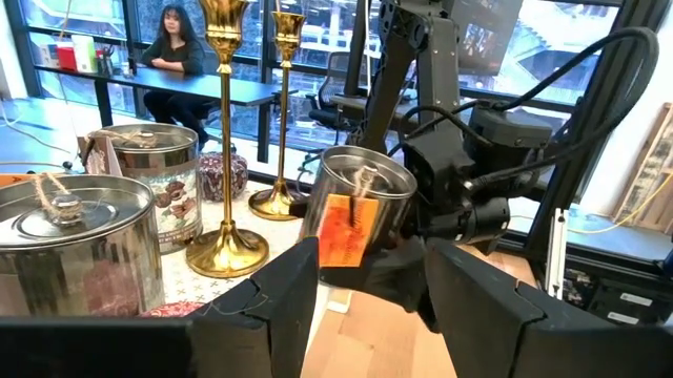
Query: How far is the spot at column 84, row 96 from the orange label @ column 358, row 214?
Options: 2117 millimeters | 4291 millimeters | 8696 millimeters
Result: 4291 millimeters
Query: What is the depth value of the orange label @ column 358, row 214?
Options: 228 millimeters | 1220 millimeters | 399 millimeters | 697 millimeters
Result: 228 millimeters
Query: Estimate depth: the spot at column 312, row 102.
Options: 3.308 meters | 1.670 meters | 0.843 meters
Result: 3.308 meters
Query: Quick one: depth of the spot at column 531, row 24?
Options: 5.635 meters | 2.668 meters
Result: 2.668 meters
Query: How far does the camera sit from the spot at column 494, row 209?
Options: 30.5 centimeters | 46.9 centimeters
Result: 30.5 centimeters
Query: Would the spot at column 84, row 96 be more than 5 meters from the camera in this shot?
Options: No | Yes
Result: No
